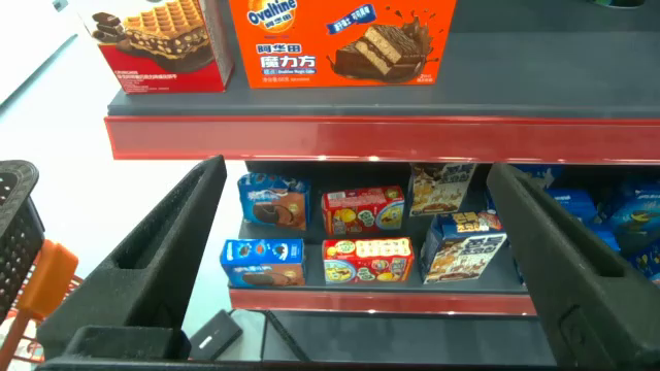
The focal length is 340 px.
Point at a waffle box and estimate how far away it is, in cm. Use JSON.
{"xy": [161, 45], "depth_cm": 24.9}
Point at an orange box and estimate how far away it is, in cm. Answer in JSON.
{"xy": [340, 42], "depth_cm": 25.1}
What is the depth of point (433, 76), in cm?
27.8
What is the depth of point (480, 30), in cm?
35.4
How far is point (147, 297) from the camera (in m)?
0.076
